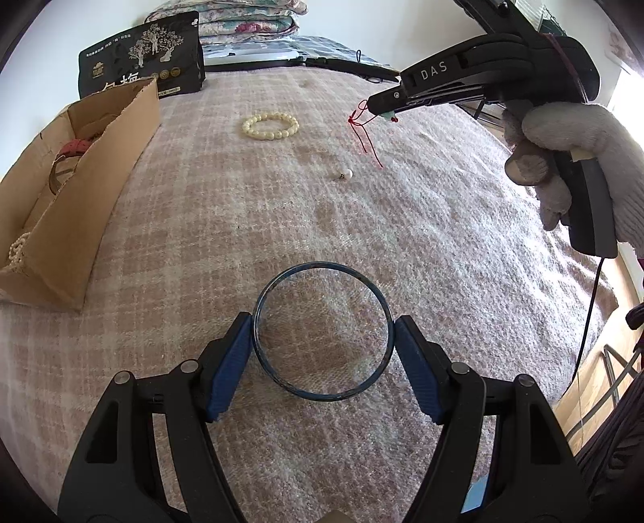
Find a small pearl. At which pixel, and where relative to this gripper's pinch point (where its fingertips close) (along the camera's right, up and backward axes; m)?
(346, 173), offset (0.020, 0.101, -0.066)

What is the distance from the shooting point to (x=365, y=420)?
0.100 meters

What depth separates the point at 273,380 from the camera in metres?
0.105

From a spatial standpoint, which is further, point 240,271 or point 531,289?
point 531,289

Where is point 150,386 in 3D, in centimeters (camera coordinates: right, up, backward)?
(-6.0, -4.6, -6.1)

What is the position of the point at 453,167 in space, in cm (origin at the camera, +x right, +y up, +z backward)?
(15.0, 9.9, -24.6)

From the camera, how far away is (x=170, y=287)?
12.4 cm

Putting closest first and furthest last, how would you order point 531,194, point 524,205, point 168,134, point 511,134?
point 511,134, point 168,134, point 524,205, point 531,194

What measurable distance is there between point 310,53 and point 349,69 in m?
0.369

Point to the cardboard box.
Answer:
(108,161)

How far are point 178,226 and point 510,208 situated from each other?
328 mm

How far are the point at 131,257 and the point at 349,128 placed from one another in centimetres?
24.6

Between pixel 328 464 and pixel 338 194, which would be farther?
pixel 338 194

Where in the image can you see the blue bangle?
(322, 330)

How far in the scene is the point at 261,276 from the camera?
0.138 m

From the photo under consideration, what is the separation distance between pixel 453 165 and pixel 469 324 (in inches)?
7.73

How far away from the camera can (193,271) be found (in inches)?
5.19

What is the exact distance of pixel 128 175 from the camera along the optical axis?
0.166m

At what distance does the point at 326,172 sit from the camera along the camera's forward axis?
0.654ft

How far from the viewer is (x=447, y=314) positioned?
0.140 meters
